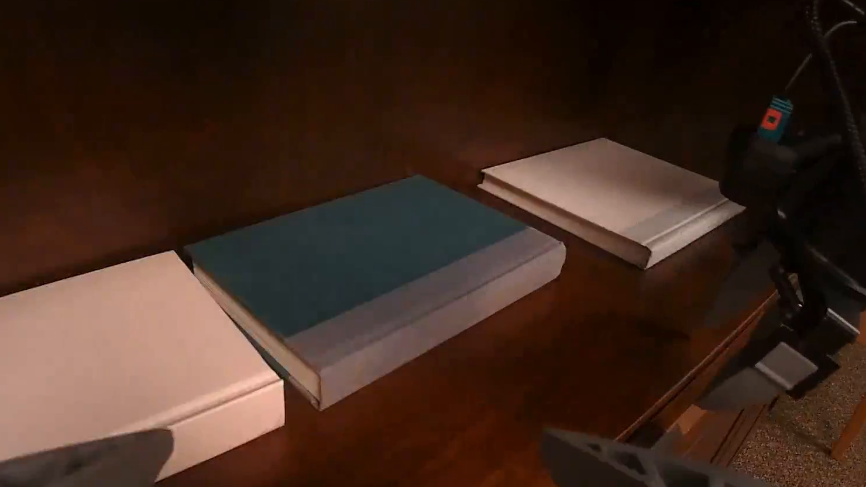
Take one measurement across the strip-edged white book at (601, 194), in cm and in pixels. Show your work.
Real span ≈ 20.6 cm
Endpoints: (513, 161), (707, 235)
Span in pixels = √((707 − 513)² + (235 − 161)²) = 208 px
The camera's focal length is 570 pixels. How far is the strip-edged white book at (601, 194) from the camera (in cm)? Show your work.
Distance = focal length × real span / span in pixels = 570 × 20.6 / 208 = 56.5 cm
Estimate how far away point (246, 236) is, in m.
0.419
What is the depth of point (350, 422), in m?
0.314
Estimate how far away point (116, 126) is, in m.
0.342
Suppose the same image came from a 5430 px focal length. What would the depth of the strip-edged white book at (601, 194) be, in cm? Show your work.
Distance = focal length × real span / span in pixels = 5430 × 20.6 / 208 = 537.8 cm
